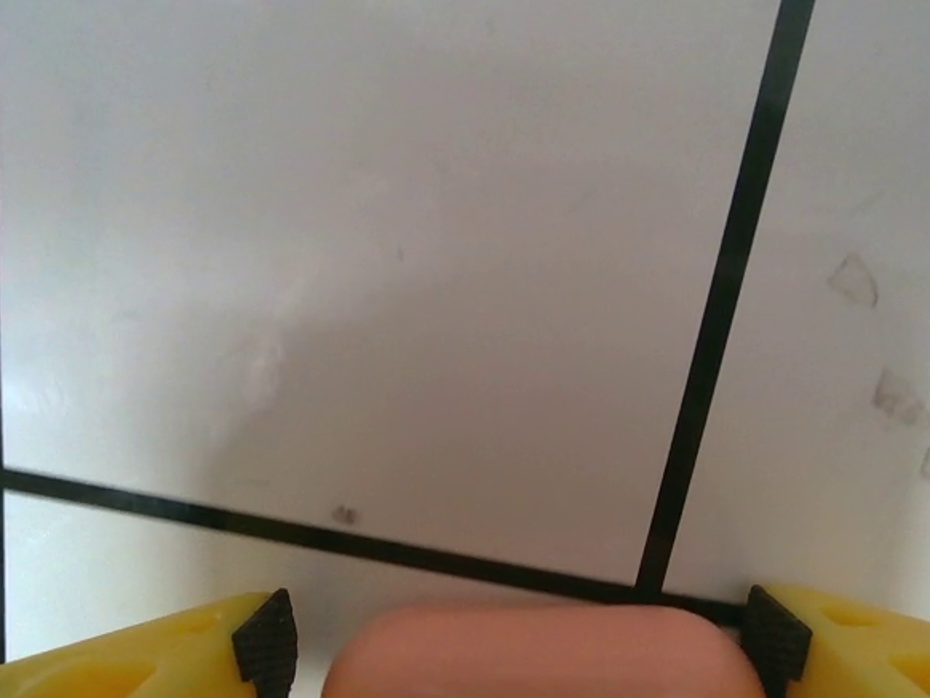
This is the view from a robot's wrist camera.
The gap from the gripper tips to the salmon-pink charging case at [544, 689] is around 0.7 in.
